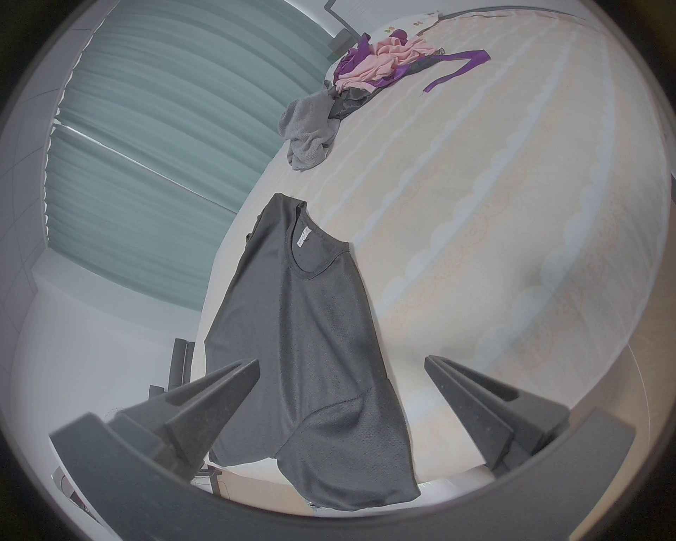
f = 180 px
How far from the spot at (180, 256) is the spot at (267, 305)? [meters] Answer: 2.143 m
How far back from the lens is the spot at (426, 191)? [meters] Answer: 0.152 m
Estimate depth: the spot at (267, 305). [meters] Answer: 0.285 m
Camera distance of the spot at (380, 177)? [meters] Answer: 0.205 m
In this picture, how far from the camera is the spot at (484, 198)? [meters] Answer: 0.110 m
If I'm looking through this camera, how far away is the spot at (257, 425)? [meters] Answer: 0.198 m
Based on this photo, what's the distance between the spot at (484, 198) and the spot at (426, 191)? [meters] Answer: 0.054 m
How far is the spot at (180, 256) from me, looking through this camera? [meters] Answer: 1.642 m
